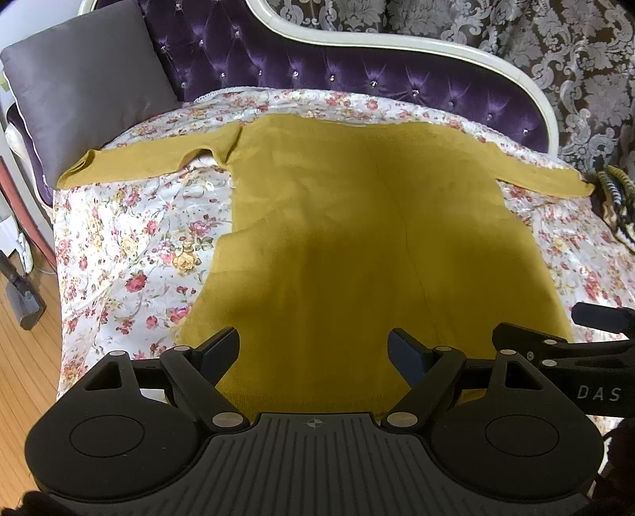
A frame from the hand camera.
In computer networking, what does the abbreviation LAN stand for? Local area network
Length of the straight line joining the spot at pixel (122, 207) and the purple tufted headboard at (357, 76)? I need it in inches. 23.4 inches.
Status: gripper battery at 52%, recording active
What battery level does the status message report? 52%
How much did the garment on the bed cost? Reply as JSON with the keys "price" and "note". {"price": null, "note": "The price can't be told from the photo."}
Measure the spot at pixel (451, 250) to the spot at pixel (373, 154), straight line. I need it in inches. 8.3 inches.
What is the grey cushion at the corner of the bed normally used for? Resting the head or back
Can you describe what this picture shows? A mustard-yellow long-sleeved top is spread out on a bed with floral sheets and a tufted headboard, with a black gripper in the foreground.
